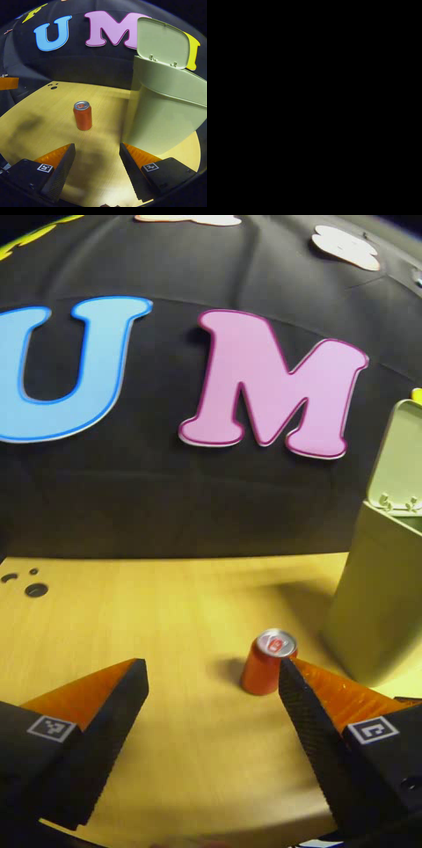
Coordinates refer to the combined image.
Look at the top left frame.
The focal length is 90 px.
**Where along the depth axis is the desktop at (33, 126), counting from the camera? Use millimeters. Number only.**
315

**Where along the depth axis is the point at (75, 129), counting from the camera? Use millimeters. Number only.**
338

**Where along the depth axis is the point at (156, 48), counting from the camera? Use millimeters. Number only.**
201

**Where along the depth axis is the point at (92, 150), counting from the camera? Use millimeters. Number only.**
264

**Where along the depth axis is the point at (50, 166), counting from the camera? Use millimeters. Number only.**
59

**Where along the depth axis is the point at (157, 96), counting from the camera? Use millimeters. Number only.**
119

